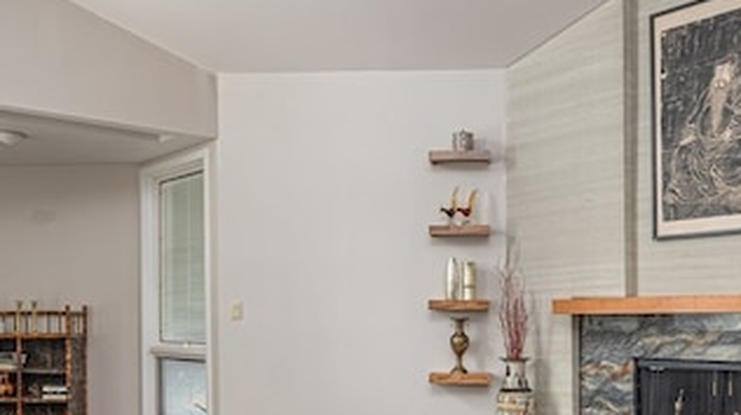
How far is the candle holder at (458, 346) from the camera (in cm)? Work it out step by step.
Endpoints: (460, 317), (460, 375)
True size ≈ 34.6 cm
Size in the image = 375 − 317 = 58 px
Focal length ≈ 830 px
Depth = focal length × true size ÷ size in the image = 830 × 34.6 ÷ 58 = 495.1 cm
